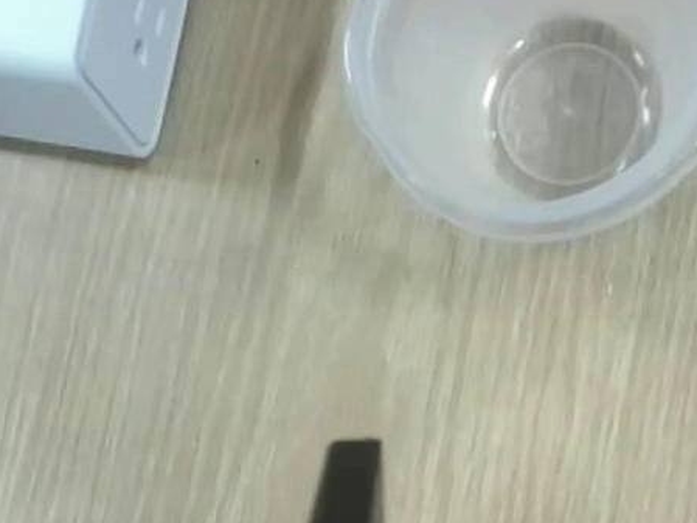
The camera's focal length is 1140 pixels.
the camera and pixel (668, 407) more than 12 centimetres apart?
Yes
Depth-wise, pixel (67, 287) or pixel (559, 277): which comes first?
Pixel (559, 277)
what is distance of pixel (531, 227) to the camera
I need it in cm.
28.2 centimetres
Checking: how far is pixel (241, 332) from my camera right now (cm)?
35.0 centimetres
